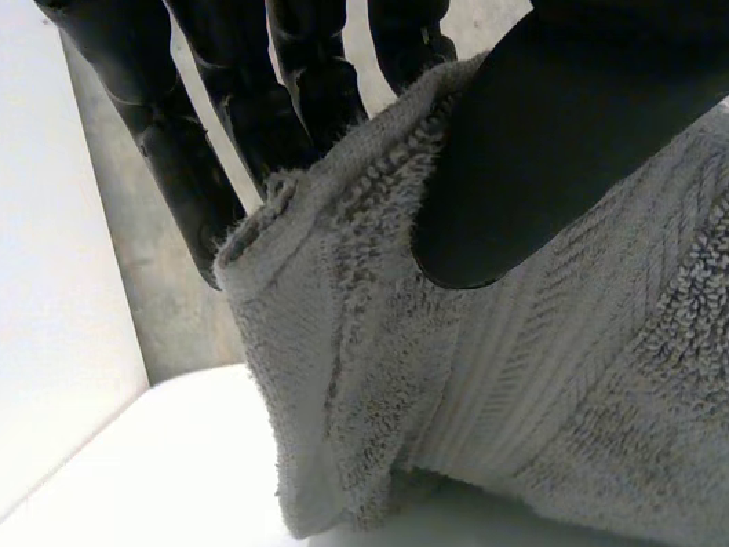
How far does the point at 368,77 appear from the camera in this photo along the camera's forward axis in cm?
57.5

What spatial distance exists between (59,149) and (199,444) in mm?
326

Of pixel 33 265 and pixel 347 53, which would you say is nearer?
pixel 33 265

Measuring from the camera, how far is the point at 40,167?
504 millimetres

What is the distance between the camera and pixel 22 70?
1.671 feet

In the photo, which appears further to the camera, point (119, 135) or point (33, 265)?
point (119, 135)

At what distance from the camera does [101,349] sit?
0.539m

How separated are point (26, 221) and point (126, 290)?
0.555 feet

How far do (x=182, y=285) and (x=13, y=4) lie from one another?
1.027 feet

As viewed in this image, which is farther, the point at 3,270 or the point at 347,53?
the point at 347,53

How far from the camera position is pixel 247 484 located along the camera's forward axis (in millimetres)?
350

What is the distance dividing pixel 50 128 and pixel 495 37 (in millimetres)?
458

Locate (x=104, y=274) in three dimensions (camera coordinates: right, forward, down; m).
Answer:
(-0.271, 0.573, 0.001)

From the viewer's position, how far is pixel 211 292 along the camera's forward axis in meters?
0.622

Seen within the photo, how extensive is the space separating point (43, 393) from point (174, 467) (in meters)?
0.136

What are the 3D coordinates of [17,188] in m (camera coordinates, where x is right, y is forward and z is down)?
(-0.294, 0.467, -0.073)

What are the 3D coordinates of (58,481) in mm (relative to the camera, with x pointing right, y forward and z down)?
(-231, 416, 158)

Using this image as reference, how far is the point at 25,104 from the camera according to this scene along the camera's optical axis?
50.3 cm

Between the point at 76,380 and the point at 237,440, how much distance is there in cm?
17.6

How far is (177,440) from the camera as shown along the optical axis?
0.445m

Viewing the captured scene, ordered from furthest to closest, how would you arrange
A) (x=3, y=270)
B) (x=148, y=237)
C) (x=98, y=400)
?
(x=148, y=237) > (x=98, y=400) > (x=3, y=270)

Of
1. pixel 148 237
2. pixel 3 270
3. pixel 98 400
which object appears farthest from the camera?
pixel 148 237

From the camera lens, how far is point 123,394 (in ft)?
1.837
